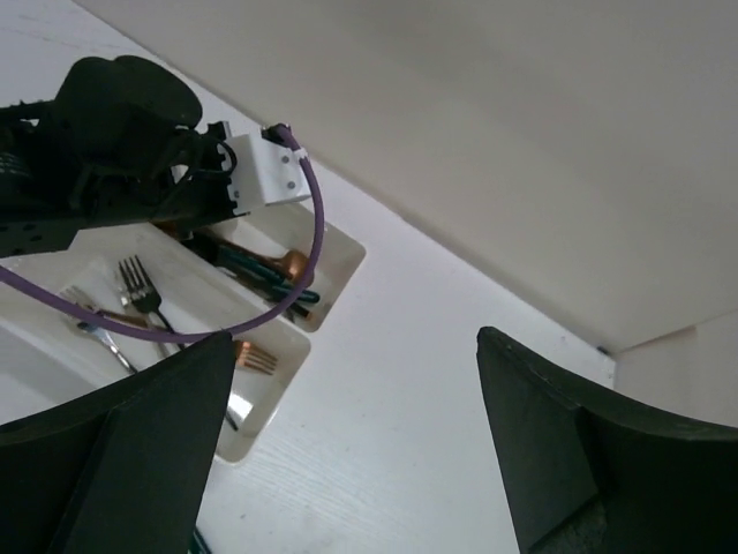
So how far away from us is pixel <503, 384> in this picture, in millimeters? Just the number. 121
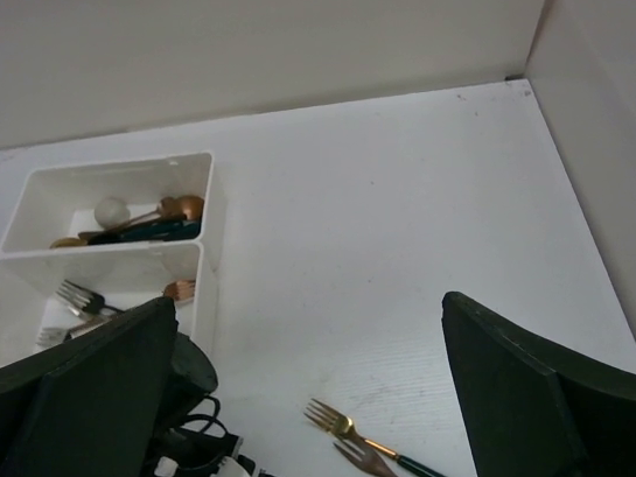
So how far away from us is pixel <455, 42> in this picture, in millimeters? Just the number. 674
